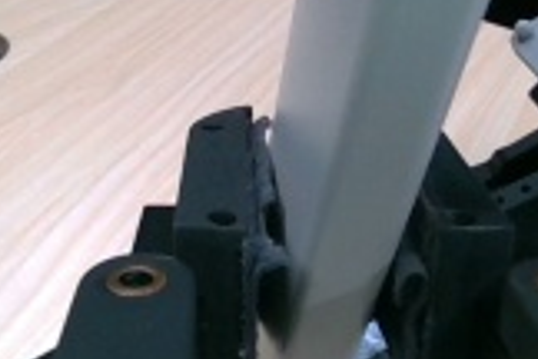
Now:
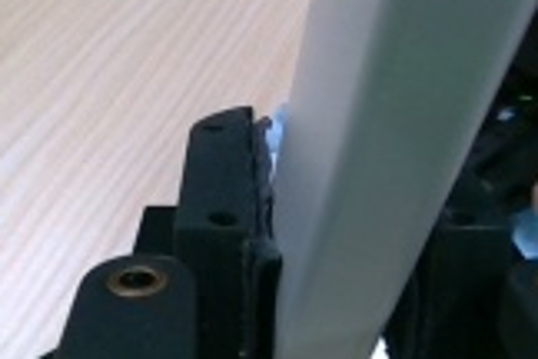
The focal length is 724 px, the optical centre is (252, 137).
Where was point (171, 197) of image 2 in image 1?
hidden
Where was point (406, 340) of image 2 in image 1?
on the gripper
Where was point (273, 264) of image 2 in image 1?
on the gripper
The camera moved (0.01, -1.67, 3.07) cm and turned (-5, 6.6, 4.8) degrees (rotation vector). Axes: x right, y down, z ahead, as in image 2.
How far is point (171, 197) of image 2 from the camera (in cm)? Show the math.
Same point in image 1: hidden, so can't triangulate
Estimated depth ≈ 34.0 cm
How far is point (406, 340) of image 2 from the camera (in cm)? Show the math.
Same point in image 1: it moves with the camera, so can't triangulate
Estimated depth ≈ 8.5 cm
